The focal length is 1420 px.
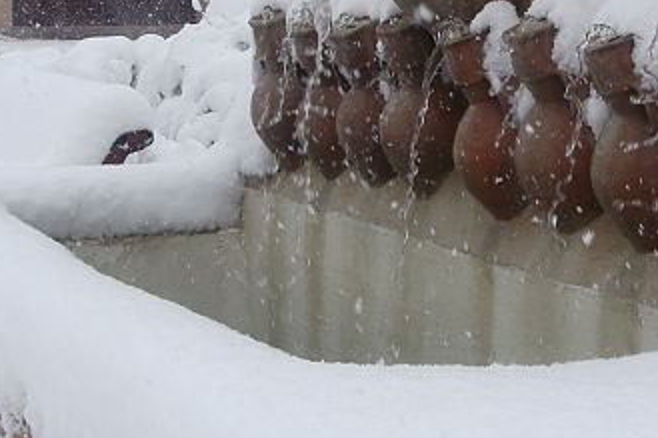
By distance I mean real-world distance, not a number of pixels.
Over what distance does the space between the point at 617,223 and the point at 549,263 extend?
32cm

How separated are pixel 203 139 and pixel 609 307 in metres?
3.90

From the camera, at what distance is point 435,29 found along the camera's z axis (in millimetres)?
2757

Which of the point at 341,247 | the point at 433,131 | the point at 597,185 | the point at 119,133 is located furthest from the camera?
the point at 119,133

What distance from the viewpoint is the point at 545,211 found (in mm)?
2473

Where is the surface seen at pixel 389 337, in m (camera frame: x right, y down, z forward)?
(0.13, 0.26, 3.14)

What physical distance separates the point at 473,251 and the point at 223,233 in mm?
1176

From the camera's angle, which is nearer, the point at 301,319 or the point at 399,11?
the point at 399,11

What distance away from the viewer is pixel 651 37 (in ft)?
6.91

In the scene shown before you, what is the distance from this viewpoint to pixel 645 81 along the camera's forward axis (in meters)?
2.11

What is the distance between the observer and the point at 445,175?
285cm

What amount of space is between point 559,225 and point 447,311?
1.78ft

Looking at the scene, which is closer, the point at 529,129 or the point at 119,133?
the point at 529,129

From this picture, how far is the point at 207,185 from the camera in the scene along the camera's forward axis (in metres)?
3.77

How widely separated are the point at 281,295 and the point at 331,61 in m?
0.69

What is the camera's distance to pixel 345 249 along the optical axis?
331cm

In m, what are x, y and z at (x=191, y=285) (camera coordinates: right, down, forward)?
(-0.35, 0.17, 3.75)

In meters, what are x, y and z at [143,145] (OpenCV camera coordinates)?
(-0.60, -0.24, 4.67)

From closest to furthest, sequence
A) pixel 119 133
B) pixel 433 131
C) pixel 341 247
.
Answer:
pixel 433 131
pixel 341 247
pixel 119 133

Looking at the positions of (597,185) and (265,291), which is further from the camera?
(265,291)

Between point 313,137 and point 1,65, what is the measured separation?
2.69m

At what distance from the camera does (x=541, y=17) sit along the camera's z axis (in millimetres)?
2383

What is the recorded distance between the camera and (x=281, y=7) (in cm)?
360
